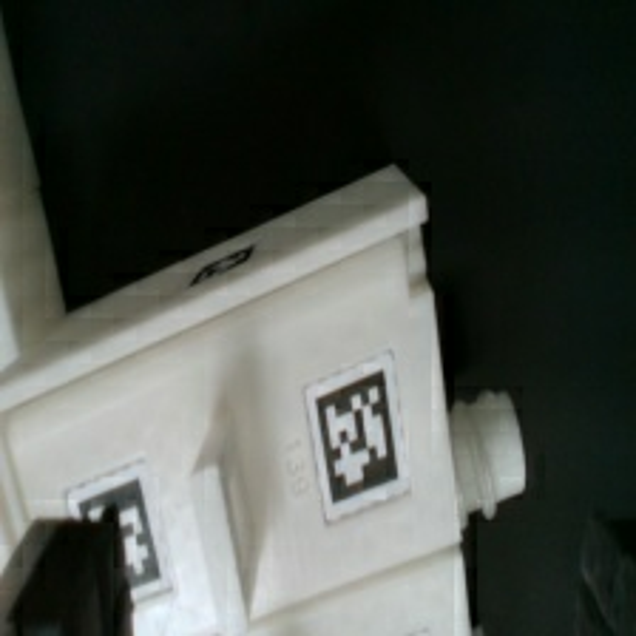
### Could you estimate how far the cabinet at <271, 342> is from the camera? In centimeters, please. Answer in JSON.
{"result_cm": 12.6}

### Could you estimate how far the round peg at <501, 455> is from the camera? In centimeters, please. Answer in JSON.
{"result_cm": 14.9}

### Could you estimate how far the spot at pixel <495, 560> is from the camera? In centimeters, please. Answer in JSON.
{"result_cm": 19.8}

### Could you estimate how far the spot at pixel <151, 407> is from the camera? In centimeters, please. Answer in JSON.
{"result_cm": 12.9}

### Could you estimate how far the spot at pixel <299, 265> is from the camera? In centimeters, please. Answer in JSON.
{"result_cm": 12.3}

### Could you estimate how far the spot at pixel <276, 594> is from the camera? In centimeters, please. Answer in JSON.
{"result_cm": 13.8}

